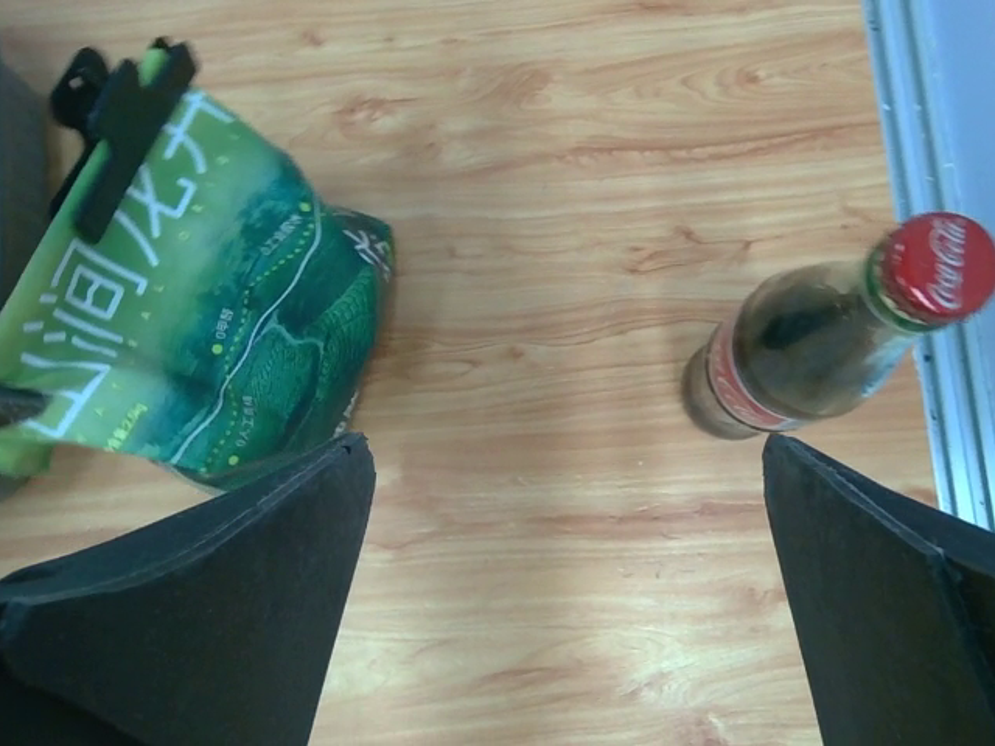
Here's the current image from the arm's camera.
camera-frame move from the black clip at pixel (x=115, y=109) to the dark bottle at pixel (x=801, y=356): 250 mm right, 93 mm down and 20 mm back
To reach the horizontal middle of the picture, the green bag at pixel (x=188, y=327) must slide right.
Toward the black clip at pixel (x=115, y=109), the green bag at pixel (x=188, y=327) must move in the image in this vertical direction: up.
